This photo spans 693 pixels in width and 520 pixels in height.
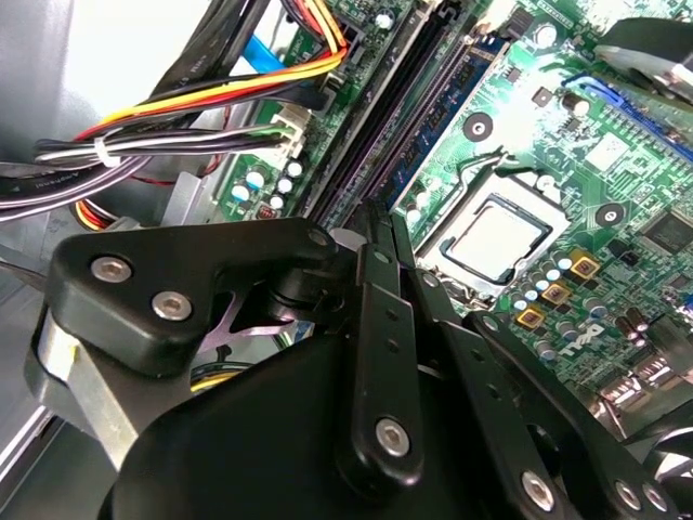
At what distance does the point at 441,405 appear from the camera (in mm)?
87

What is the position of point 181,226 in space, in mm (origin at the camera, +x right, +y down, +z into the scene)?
(-36, -7, 95)

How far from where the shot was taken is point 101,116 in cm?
20.1

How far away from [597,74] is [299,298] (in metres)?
0.135

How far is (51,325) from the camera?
0.248ft

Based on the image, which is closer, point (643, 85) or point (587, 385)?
point (643, 85)

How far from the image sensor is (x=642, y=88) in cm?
13.0

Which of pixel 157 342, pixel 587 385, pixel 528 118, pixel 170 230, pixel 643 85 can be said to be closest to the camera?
pixel 157 342

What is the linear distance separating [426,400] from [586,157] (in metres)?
0.143

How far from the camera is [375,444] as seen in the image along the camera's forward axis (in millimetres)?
62

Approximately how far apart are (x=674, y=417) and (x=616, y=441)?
0.129 metres

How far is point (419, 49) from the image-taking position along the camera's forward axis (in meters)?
0.154

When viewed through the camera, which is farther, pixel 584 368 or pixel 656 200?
pixel 584 368

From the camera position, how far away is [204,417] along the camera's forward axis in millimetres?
62

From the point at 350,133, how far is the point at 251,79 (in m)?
0.054

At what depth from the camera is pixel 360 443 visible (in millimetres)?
61

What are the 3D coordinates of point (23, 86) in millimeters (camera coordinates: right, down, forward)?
(-149, -79, 196)
